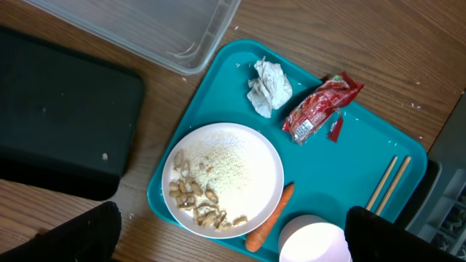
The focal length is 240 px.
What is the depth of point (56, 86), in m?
0.324
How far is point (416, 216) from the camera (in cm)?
40.0
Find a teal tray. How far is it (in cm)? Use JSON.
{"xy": [333, 170], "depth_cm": 40.1}
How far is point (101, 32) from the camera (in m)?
0.318
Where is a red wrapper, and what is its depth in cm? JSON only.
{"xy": [332, 97], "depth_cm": 35.4}
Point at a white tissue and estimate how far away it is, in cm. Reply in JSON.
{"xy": [271, 93], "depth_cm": 32.7}
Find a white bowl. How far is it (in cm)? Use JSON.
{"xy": [263, 148], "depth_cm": 36.6}
